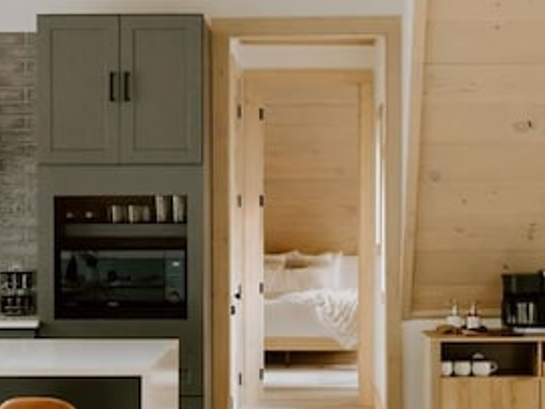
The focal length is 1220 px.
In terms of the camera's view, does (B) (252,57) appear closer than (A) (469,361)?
No

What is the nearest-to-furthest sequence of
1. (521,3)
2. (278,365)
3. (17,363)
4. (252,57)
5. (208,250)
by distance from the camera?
(17,363) → (521,3) → (208,250) → (252,57) → (278,365)

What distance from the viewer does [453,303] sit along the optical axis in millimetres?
6369

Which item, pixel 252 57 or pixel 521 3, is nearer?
pixel 521 3

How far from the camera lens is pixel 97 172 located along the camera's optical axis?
6.07 metres

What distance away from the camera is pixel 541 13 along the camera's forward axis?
17.4ft

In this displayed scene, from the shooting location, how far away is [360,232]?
27.6ft

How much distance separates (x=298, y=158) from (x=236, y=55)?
274cm

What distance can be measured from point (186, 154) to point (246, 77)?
2487 mm

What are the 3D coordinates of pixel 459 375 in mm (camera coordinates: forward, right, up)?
(5957, 910, -833)

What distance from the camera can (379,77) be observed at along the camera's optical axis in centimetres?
707

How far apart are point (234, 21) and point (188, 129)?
743mm

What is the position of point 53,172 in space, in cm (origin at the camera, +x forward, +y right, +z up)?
(607, -110, 16)

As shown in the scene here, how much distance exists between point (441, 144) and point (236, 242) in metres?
2.36

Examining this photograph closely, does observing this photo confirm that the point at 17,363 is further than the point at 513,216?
No

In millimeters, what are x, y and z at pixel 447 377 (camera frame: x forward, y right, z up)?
(5927, 848, -839)

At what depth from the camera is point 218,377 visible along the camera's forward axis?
6453 millimetres

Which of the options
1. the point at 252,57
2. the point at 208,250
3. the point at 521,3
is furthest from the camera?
the point at 252,57

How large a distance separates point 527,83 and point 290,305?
4890mm

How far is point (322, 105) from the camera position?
10336mm

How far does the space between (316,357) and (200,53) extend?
5.11 metres

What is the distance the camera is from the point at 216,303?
6471 mm

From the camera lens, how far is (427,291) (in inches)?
251
